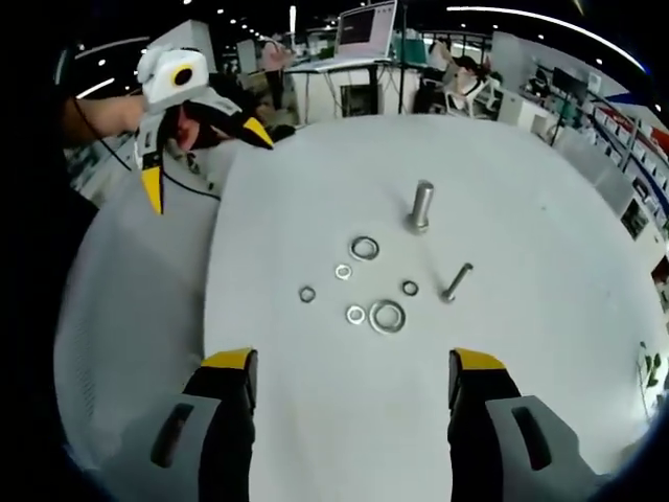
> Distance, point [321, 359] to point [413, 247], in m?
Roughly 0.163m.
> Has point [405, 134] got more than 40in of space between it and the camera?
No.
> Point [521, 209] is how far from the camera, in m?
Somewhere near 0.294m.
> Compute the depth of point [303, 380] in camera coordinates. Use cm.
Its depth is about 17.2cm.
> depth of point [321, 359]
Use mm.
184mm from the camera.
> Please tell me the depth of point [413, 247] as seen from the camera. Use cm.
Point [413, 247] sits about 25.5cm away.
